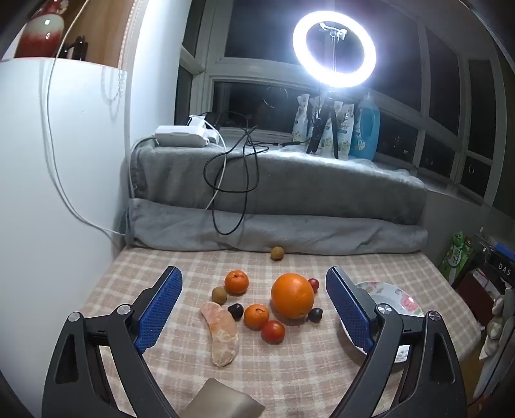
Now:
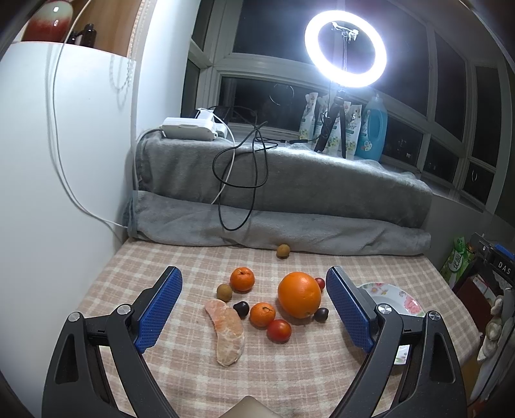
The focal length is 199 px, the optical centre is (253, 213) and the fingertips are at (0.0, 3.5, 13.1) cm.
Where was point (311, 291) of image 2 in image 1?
[303, 291]
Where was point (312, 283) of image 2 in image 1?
[304, 284]
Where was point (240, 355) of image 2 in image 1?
[235, 355]
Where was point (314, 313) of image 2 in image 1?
[308, 313]
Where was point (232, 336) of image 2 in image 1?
[226, 338]
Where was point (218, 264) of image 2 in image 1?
[213, 268]
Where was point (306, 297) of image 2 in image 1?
[298, 298]
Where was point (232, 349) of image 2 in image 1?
[227, 350]
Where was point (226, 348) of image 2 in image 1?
[220, 349]
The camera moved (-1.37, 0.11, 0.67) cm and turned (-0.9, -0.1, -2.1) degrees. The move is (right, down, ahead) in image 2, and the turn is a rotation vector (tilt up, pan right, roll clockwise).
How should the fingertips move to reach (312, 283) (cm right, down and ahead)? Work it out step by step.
In image 1: (304, 284)
Lens distortion: too large to triangulate
Estimated depth ≈ 26.6 cm
Right of the camera ≈ 8.4 cm
Down from the camera ≈ 10.1 cm
Offset = (right, down, depth) - fingertips = (8.4, 10.1, 26.6) - (0.0, 3.5, 13.1) = (8.4, 6.6, 13.5) cm
Is that point where the fingertips would close? no
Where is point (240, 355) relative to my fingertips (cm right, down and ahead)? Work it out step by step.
In image 1: (235, 355)
Lens distortion: too large to triangulate
Estimated depth ≈ 20.6 cm
Right of the camera ≈ -1.7 cm
Down from the camera ≈ 18.0 cm
Offset = (right, down, depth) - fingertips = (-1.7, 18.0, 20.6) - (0.0, 3.5, 13.1) = (-1.7, 14.5, 7.5) cm
Is that point where the fingertips would close? no
